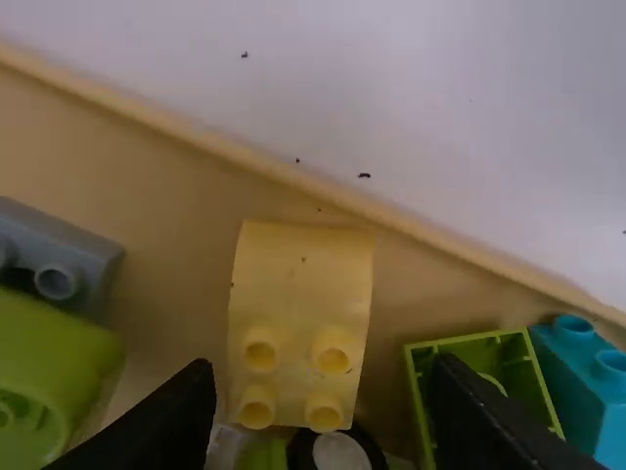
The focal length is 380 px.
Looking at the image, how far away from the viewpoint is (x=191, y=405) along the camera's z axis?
78 millimetres

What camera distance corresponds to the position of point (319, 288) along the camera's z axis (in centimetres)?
8.2

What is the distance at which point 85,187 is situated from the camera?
0.311 feet

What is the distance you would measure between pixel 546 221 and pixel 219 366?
0.334ft

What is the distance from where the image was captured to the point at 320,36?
87mm

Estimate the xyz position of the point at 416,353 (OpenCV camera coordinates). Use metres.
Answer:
(0.026, 0.031, 0.103)

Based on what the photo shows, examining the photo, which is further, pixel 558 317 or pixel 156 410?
pixel 558 317

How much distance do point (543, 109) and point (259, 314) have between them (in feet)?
0.276

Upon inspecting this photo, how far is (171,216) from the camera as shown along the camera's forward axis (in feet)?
0.321

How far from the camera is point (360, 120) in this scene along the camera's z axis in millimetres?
94

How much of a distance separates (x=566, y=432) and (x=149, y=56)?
0.134m

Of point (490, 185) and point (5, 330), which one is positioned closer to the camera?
point (5, 330)

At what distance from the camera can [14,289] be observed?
0.092 m

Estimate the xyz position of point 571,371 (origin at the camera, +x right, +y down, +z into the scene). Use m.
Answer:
(0.059, 0.031, 0.089)

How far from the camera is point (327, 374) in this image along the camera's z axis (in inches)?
3.26

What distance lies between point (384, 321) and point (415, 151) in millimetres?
47
